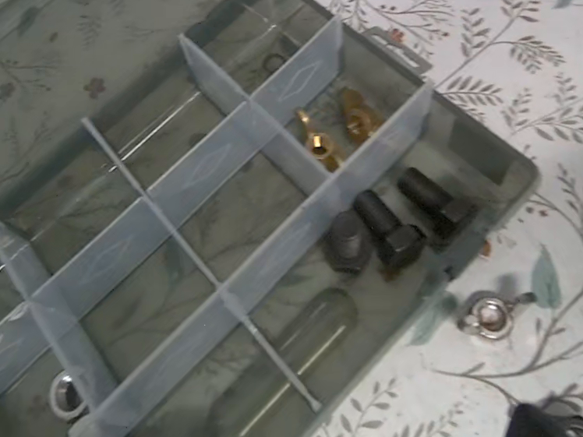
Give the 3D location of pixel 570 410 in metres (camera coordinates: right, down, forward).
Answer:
(0.127, 0.080, 0.273)

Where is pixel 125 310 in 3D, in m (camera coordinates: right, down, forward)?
(-0.096, 0.048, 0.302)

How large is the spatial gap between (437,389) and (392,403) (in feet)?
0.075

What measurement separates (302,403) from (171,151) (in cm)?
15.9

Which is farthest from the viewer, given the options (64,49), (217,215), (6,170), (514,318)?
(64,49)

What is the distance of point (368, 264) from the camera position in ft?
0.979

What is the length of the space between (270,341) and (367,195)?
90 mm

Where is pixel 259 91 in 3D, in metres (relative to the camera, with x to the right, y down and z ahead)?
(-0.018, -0.064, 0.275)

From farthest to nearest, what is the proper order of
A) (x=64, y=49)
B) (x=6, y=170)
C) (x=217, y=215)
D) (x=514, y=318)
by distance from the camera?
1. (x=64, y=49)
2. (x=6, y=170)
3. (x=217, y=215)
4. (x=514, y=318)

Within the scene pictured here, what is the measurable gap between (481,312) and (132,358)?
0.185 meters

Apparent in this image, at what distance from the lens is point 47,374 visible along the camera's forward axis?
29.4 centimetres

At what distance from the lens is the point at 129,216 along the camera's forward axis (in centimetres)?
26.2

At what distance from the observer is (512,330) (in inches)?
11.04

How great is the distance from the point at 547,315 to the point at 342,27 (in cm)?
17.8

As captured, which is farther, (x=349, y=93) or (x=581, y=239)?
(x=349, y=93)

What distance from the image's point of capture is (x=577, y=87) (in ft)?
1.066

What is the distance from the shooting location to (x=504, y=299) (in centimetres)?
28.9

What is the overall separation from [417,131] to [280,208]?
8.8 cm

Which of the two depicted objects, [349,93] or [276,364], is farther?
[349,93]

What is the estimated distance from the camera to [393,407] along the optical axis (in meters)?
0.277

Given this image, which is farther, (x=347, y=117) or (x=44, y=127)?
(x=44, y=127)

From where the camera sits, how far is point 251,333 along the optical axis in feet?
0.954

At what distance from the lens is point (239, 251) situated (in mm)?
307
